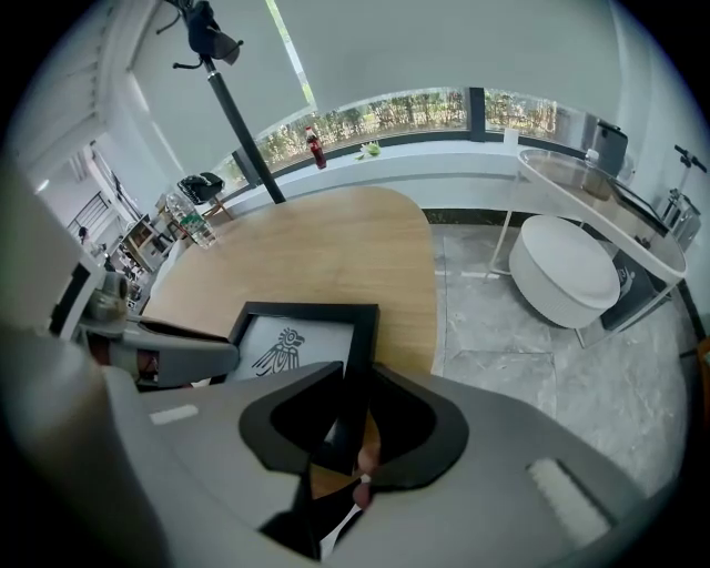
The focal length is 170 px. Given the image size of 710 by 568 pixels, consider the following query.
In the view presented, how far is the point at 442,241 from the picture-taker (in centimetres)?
77.2

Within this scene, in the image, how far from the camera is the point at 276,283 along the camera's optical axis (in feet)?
0.66

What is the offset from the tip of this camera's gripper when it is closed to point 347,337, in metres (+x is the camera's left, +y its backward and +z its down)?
(0.000, -0.010, -0.012)

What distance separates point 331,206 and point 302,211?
0.230ft

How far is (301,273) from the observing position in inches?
7.80

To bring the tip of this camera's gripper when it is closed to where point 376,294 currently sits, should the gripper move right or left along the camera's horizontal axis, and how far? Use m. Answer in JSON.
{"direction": "right", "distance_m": 0.024}

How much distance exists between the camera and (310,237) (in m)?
0.24

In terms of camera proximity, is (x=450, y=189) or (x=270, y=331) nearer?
(x=270, y=331)

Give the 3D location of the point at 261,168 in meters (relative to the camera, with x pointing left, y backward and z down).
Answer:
(0.375, -0.527, -0.443)

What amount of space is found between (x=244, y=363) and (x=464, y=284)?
2.351ft

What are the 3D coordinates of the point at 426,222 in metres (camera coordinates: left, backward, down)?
(-0.085, -0.192, -0.073)

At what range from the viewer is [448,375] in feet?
1.48

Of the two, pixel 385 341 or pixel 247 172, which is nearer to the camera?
pixel 385 341

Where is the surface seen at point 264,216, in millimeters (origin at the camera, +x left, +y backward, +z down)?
(236, -378, -164)

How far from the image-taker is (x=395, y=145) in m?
0.78

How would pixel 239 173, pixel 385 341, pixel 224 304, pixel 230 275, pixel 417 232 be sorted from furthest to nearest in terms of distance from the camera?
1. pixel 239 173
2. pixel 230 275
3. pixel 224 304
4. pixel 417 232
5. pixel 385 341

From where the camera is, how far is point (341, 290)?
0.541 feet

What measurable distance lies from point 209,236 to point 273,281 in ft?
1.31

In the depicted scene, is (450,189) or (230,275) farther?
(450,189)

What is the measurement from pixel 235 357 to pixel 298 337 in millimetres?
67

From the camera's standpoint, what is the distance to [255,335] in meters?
0.14

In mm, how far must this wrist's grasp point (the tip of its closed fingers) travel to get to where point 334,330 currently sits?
24

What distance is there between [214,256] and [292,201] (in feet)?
0.79

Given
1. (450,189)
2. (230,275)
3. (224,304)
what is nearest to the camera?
(224,304)

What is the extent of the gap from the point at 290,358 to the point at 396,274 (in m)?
0.12

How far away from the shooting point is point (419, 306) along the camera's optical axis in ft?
0.43

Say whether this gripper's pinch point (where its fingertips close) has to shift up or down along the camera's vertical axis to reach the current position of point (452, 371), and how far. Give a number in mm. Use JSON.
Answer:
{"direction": "down", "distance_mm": 231}
